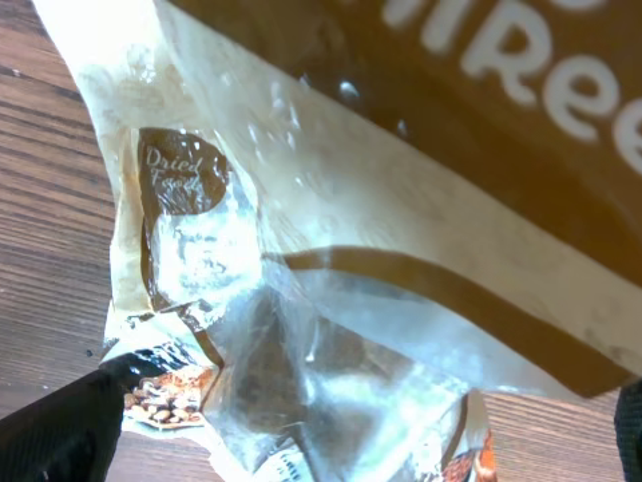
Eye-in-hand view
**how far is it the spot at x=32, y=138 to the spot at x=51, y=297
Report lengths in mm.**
65 mm

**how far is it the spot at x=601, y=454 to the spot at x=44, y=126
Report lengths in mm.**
233 mm

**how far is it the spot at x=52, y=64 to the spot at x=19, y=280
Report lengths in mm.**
84 mm

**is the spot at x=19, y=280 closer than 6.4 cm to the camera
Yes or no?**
no

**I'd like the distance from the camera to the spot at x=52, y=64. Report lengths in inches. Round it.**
4 in

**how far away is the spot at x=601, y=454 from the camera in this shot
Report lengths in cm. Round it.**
18 cm

